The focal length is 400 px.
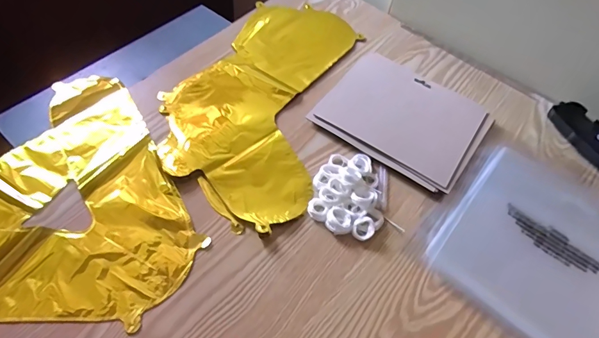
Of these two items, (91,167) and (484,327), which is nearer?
(484,327)

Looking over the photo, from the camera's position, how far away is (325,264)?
1.475 ft

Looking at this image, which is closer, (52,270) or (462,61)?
(52,270)

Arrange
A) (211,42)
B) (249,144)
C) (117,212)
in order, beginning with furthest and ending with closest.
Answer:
(211,42)
(249,144)
(117,212)

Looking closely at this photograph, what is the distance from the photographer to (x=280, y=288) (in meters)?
0.43

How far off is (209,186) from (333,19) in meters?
0.40

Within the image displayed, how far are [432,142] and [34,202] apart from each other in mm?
510

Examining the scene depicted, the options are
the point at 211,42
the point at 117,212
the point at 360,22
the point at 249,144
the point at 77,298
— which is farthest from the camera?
the point at 360,22

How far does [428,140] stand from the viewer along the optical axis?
1.803ft

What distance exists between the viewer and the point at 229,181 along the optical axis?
497mm

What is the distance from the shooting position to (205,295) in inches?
16.33

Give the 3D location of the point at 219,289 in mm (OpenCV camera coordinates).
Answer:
(-85, 127, 420)

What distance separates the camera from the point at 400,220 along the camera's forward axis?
49.3cm

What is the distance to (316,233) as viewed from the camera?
468mm

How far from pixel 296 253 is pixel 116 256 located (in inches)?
7.82

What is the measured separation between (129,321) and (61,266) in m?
0.10

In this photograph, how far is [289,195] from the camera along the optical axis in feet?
1.61

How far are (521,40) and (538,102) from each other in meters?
0.11

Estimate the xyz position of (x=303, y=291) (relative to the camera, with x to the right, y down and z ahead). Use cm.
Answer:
(0.4, 12.9, 43.0)

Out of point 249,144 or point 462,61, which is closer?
point 249,144

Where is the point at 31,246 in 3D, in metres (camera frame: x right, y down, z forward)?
(-0.293, 0.085, 0.418)

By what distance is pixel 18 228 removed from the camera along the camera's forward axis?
42.8 centimetres

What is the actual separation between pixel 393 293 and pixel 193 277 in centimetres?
21.4
